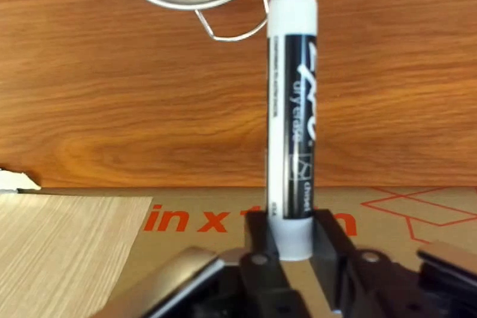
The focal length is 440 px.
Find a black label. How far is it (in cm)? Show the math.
Pixel: (299, 43)
Opposite edges: (299, 217), (300, 35)
Apparent span = √((300 − 299)² + (217 − 35)²) = 182 px
Actual span ≈ 6.3 cm
Distance from the camera = focal length × actual span ÷ apparent span = 440 × 6.3 ÷ 182 = 15.2 cm
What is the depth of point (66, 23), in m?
0.30
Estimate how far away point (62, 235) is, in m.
0.35
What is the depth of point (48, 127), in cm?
35.1
